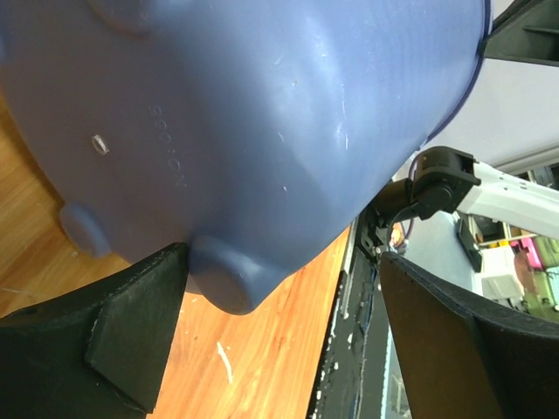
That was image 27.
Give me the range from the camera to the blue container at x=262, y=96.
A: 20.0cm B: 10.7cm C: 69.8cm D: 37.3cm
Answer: B
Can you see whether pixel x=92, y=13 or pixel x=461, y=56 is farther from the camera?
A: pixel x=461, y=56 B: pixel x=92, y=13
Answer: A
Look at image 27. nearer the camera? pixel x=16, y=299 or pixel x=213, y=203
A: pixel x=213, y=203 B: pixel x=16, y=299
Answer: A
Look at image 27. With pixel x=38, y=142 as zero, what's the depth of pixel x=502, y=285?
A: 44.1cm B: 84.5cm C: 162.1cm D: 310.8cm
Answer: D
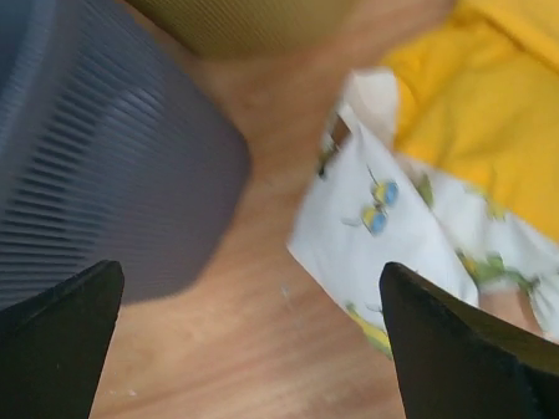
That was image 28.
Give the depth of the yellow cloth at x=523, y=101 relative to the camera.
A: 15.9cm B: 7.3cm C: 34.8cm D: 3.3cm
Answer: C
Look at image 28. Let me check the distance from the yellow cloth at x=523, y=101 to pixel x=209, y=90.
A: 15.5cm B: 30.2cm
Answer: B
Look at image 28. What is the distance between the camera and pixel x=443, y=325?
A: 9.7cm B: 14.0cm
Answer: A
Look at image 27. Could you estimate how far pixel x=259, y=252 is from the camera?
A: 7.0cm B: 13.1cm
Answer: B
